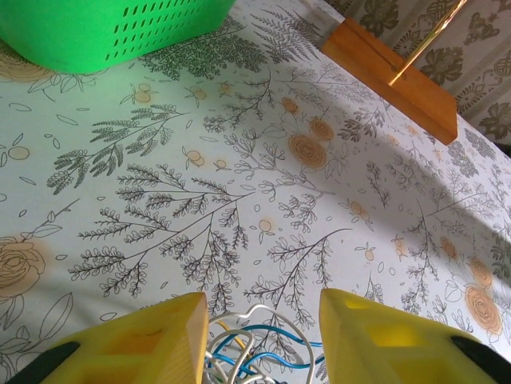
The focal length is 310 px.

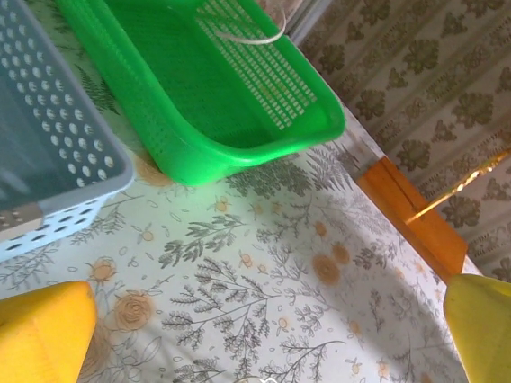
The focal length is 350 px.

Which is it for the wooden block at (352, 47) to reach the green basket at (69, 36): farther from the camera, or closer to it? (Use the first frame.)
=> closer
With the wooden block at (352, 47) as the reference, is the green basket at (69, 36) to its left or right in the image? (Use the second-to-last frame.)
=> left
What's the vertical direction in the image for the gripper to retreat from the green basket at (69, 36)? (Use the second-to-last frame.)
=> down
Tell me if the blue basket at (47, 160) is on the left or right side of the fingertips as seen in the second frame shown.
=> left
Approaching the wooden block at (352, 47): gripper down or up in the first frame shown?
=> up
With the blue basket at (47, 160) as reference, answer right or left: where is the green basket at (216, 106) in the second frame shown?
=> right
